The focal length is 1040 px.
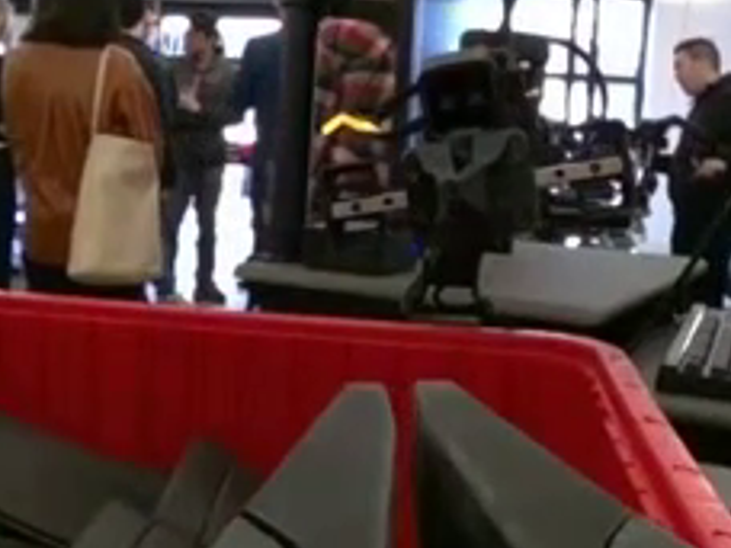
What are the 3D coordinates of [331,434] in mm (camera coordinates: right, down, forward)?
(-3, 14, 92)

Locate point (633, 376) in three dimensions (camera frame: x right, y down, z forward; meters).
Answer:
(0.135, 0.052, 0.543)

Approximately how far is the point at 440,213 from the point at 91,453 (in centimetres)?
24.4

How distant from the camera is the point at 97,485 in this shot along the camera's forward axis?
21.96 inches

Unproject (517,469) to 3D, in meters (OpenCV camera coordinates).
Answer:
(0.012, 0.016, 0.085)

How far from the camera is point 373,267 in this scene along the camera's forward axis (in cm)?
130.3

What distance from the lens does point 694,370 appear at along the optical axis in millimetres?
1094

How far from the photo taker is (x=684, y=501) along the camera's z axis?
1.197 feet

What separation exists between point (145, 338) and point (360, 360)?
0.129m

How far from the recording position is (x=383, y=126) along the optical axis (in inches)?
50.33

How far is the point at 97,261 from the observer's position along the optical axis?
9.286 ft

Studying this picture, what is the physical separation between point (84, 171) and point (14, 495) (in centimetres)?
240.2

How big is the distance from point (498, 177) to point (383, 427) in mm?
529

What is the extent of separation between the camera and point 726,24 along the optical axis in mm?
5392

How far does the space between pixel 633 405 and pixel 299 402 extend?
198 mm

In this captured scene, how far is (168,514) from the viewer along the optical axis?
52.0cm

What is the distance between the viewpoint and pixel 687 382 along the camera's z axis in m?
1.079

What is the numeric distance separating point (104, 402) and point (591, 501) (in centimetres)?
56.8
